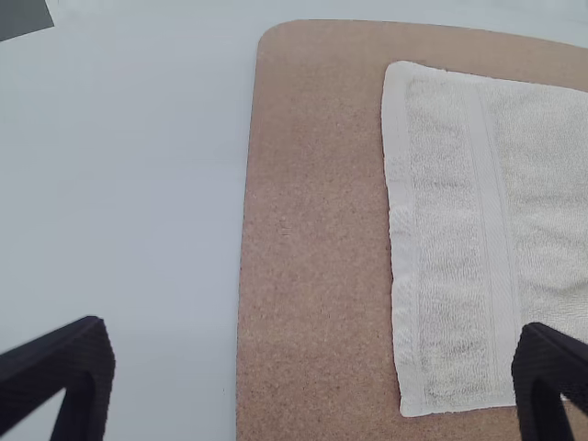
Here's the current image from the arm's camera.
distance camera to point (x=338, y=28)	424 millimeters
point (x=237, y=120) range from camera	374 millimeters
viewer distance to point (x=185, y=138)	367 millimeters
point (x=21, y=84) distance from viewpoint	403 millimeters
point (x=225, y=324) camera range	303 millimeters
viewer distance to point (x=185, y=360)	292 millimeters
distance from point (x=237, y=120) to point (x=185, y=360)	183 millimeters
